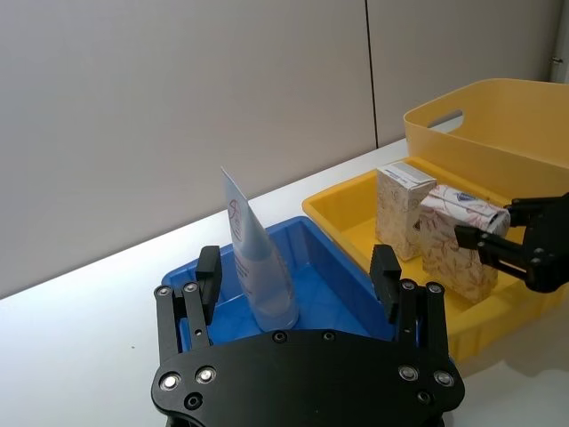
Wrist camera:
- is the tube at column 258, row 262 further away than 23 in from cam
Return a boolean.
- false
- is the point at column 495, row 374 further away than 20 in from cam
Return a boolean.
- false
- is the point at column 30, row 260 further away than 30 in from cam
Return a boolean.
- false
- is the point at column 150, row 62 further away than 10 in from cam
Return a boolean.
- true
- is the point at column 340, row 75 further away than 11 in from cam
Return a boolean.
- true
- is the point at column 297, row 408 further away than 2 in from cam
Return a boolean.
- true
